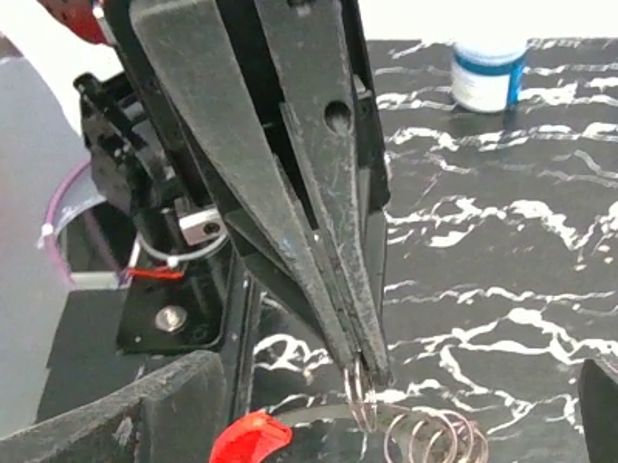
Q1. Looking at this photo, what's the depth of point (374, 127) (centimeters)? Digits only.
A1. 23.5

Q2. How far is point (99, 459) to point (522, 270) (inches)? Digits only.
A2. 16.5

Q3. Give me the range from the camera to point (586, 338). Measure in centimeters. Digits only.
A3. 42.7

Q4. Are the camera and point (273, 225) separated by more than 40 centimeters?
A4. No.

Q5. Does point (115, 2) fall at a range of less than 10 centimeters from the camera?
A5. No.

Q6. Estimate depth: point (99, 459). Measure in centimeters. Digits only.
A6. 9.8

